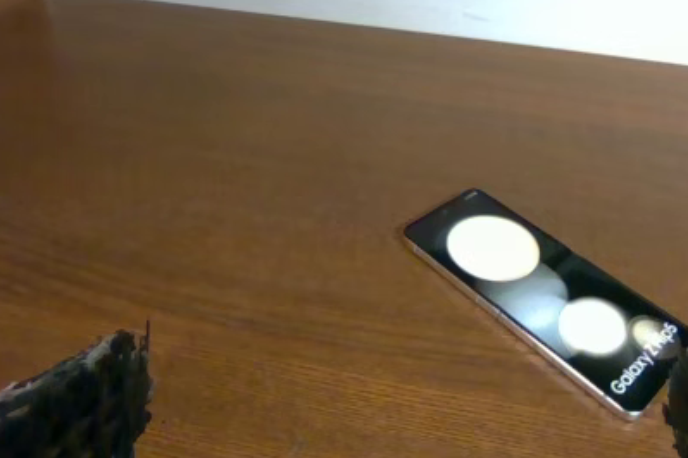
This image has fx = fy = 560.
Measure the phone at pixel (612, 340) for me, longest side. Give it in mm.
167 millimeters
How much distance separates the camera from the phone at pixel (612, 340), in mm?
296 millimeters
